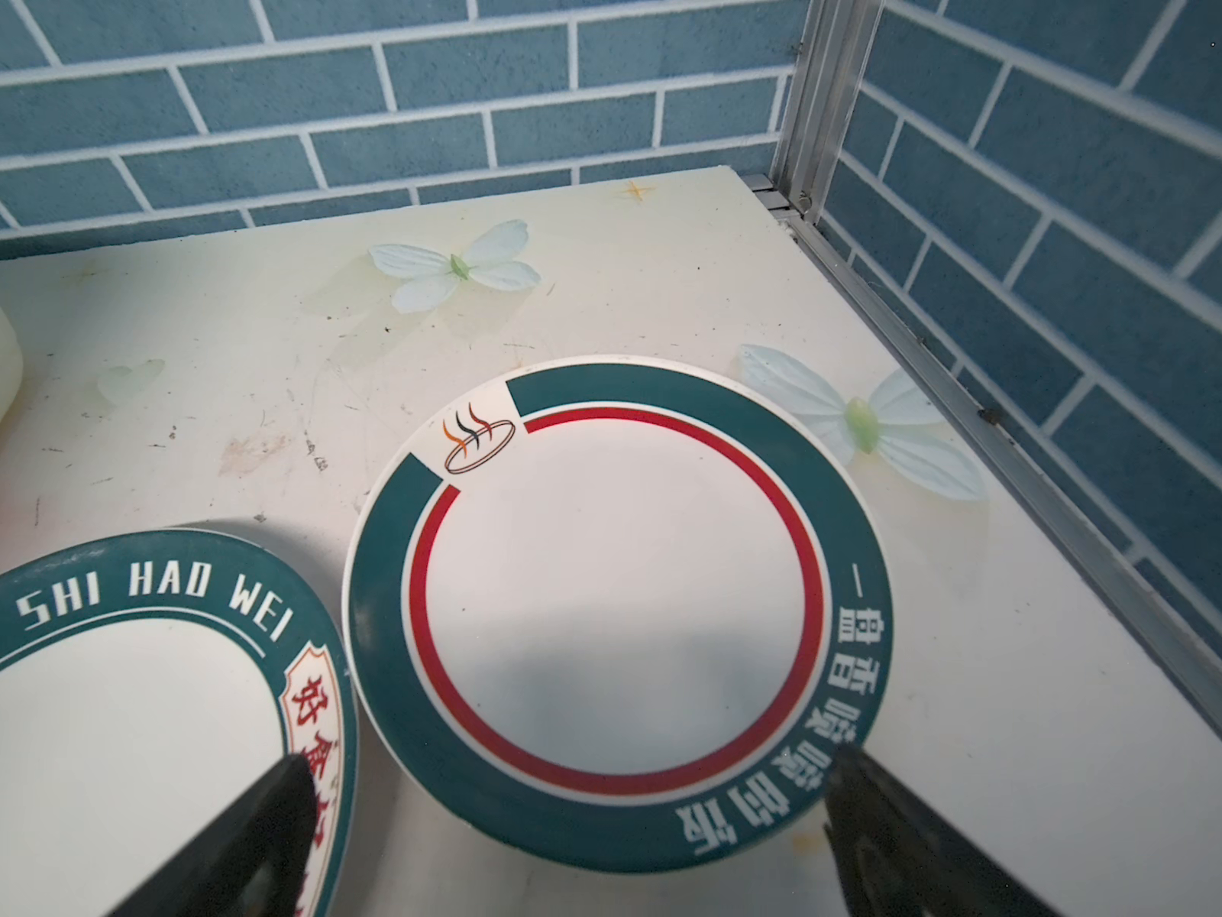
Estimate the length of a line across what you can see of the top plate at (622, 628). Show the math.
Real span: about 17.6 cm
Edge pixels: (461, 816), (775, 407)
Apparent span = sqrt((775 - 461)^2 + (816 - 407)^2) = 516 px
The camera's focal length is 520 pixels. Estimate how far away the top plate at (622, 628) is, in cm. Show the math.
Distance = focal length * real span / apparent span = 520 * 17.6 / 516 = 17.7 cm
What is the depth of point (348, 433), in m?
0.240
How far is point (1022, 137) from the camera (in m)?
0.260
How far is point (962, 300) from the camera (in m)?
0.304
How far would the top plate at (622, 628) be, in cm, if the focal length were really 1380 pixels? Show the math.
Distance = focal length * real span / apparent span = 1380 * 17.6 / 516 = 47.1 cm
